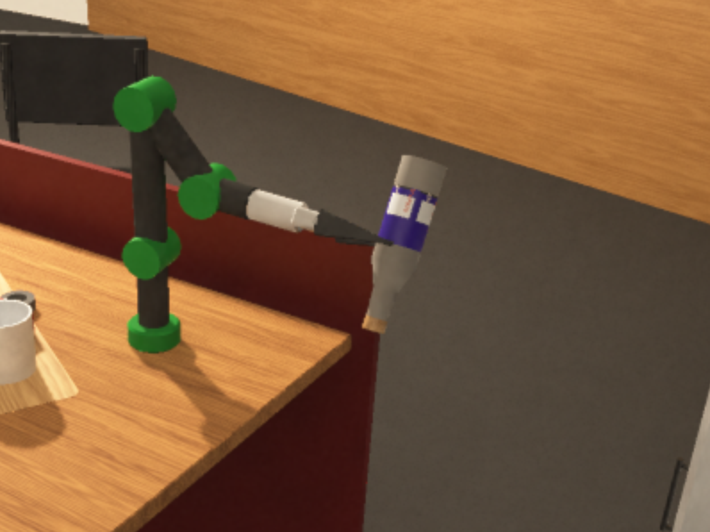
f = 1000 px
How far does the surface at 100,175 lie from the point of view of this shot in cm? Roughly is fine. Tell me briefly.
Depth: 182 cm.
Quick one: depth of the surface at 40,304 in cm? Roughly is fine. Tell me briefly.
Close to 161 cm.
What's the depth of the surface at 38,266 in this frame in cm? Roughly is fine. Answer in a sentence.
It's roughly 173 cm from the lens.
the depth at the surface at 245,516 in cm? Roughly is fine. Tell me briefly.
Roughly 195 cm from the viewpoint.
